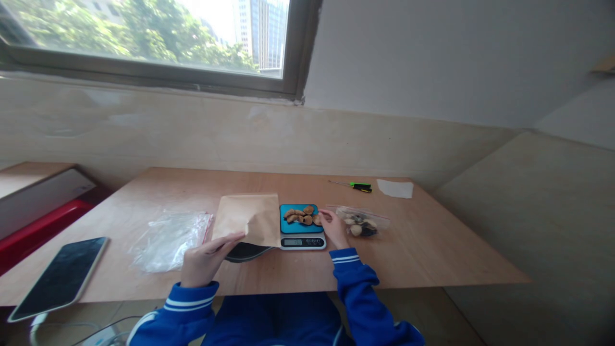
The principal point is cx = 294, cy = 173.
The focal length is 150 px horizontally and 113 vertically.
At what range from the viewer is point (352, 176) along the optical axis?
725mm

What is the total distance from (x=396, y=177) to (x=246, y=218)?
74.6 centimetres

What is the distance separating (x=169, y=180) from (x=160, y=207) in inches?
7.04

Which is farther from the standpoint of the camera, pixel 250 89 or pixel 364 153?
pixel 364 153

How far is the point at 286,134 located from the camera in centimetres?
55.5

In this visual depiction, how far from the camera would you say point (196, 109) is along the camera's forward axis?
0.477m

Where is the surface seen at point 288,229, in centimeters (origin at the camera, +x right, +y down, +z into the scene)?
(-1.6, 21.2, 44.0)

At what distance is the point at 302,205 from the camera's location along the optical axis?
518 millimetres

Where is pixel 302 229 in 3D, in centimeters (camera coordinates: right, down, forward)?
(2.5, 21.5, 44.5)

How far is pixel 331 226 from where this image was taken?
15.46 inches

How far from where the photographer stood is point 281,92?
1.524 feet

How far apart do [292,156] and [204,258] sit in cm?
49.4

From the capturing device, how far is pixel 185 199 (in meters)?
0.521

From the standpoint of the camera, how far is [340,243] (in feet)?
1.167

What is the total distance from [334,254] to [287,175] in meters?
0.443

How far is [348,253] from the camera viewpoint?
0.344 metres

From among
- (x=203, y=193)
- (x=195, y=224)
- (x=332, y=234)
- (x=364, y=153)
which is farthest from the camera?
(x=364, y=153)

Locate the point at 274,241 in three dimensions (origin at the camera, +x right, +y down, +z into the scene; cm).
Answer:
(-4.4, 20.4, 34.8)

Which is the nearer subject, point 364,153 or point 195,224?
point 195,224

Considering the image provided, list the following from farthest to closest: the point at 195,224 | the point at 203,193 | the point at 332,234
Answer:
the point at 203,193
the point at 195,224
the point at 332,234

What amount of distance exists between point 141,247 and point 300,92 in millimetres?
688

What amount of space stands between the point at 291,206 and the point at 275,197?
69 mm

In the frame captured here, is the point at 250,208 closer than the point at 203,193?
Yes
